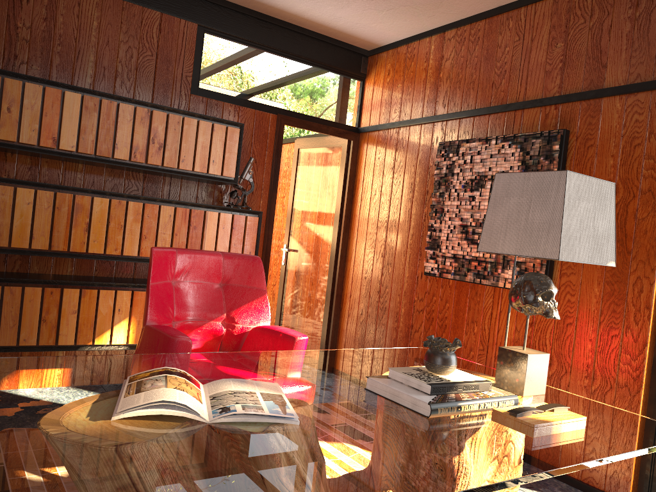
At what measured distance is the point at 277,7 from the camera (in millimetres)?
3809

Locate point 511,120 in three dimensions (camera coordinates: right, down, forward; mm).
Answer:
(1064, -726, 3294)

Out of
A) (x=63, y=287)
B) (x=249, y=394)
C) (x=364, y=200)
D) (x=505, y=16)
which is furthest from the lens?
(x=364, y=200)

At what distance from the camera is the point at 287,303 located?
4.92 m

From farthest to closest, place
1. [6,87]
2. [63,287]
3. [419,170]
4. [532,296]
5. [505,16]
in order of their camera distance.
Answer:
[419,170] → [505,16] → [63,287] → [6,87] → [532,296]

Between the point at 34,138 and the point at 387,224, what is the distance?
2.32 meters

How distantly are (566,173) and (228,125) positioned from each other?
7.73 feet

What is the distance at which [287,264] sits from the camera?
4965 mm

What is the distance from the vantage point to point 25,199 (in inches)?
116

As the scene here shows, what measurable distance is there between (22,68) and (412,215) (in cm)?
253

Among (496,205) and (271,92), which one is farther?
(271,92)

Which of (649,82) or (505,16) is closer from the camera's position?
(649,82)

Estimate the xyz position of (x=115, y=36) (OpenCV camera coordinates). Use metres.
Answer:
(-1.28, -1.27, 3.44)

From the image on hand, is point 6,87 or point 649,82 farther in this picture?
point 6,87

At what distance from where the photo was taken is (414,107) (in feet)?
13.1

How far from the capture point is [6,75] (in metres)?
2.89

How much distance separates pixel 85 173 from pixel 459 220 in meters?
2.27

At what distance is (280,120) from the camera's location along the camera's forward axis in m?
4.09

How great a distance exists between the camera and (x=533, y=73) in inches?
126

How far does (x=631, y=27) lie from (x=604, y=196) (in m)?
1.40

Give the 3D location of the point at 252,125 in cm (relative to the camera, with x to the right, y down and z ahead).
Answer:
(-53, -84, 398)

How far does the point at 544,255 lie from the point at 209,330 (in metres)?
1.63

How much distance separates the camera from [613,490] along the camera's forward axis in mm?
2639
